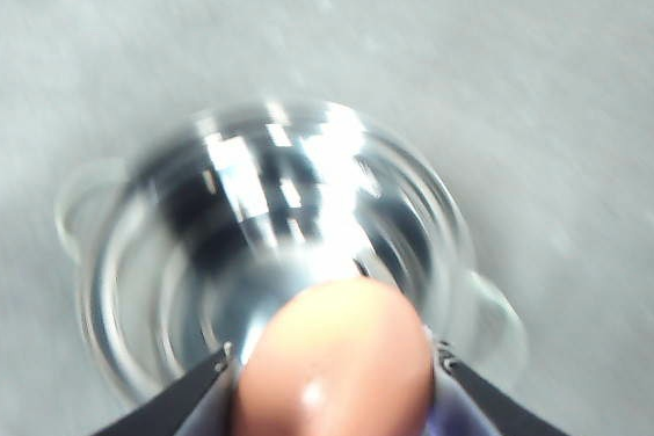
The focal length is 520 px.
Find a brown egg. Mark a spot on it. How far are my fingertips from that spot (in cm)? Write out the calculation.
Where the fingertips would meet: pixel (331, 357), depth ≈ 13.4 cm
Brown egg: pixel (334, 394), depth ≈ 9.9 cm
Ahead = object depth - fingertip depth = 9.9 - 13.4 = -3.5 cm
Right of the fingertips ≈ 0.1 cm
Down from the fingertips ≈ 0.0 cm
Total distance = √(ahead² + right² + down²) = √((-3.5)² + 0.1² + 0.0²) = 3.5 cm
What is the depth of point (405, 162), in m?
0.33
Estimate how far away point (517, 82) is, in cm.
52.8
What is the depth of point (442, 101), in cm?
52.3
